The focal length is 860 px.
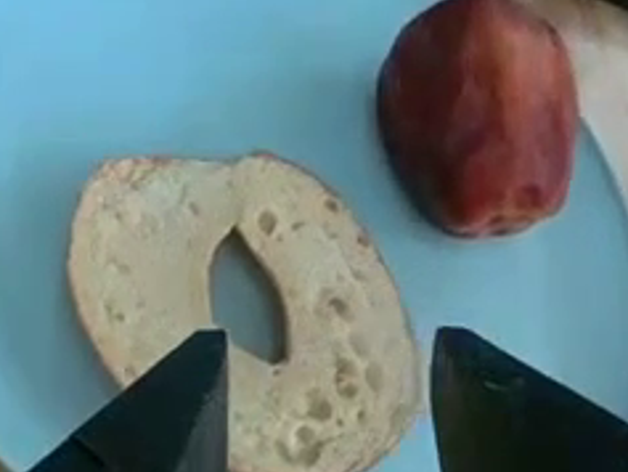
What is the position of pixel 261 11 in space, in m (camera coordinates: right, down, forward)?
(-0.020, -0.082, 0.318)

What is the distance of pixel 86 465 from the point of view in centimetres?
6.9

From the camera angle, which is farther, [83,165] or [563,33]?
[563,33]

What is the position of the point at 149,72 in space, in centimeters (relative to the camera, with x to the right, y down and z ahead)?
(-5.3, -5.3, 27.8)

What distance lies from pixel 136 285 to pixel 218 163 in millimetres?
48

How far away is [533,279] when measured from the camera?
312 millimetres

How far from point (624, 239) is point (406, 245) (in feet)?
0.30

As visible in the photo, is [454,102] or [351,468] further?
[454,102]

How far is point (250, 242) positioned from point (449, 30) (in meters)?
0.10

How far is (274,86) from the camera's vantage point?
30.1 centimetres

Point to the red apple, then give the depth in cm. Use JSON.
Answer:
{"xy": [480, 107], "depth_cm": 27.1}

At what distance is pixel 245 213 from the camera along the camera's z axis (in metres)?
0.24

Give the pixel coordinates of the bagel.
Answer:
(245, 364)

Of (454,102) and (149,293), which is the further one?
(454,102)

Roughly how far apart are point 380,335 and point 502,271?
0.08 meters

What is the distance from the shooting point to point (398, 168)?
30.3 centimetres

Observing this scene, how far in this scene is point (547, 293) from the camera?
0.31m

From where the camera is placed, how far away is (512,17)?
0.907 ft

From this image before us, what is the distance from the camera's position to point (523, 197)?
273mm
